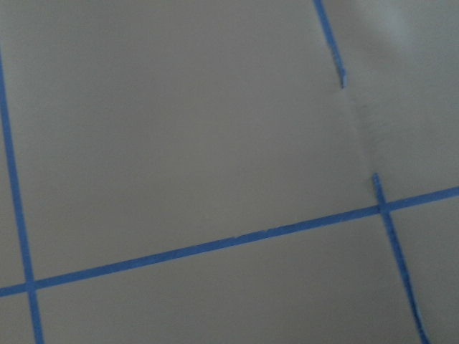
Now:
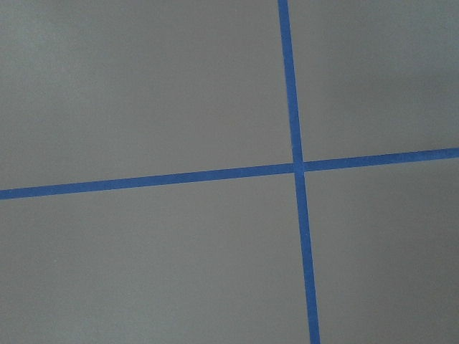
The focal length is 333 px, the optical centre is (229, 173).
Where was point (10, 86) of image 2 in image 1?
out of view
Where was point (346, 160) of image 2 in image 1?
[74, 273]
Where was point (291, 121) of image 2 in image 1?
[25, 244]
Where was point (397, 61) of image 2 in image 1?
[112, 181]
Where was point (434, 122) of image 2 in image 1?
[148, 230]
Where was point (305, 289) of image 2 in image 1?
out of view
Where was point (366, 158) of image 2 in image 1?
[92, 269]
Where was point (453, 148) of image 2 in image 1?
[167, 251]
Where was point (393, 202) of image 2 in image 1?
[118, 308]
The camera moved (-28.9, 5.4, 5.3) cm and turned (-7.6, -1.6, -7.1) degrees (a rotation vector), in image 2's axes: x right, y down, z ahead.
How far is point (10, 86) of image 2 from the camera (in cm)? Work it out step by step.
Same point in image 1: out of view, so can't triangulate
Depth ≈ 35.3 cm
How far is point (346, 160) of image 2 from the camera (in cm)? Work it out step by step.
Same point in image 1: (74, 273)
Lens distortion: small
With the camera's turn undone = (74, 273) rotated by (7.6, 1.6, 7.1) degrees = (81, 207)
Disparity in x = 81 − 346 = -265 px
Pixels from centre = 81 − 229 = -148 px
Depth = (focal length × move right − pixels from centre × move ahead) ÷ disparity = (333 × (-28.9) − (-148) × 5.3) ÷ (-265) = (-9623.7 − (-784.4)) ÷ (-265) = -8839.3 ÷ (-265) = 33.4 cm
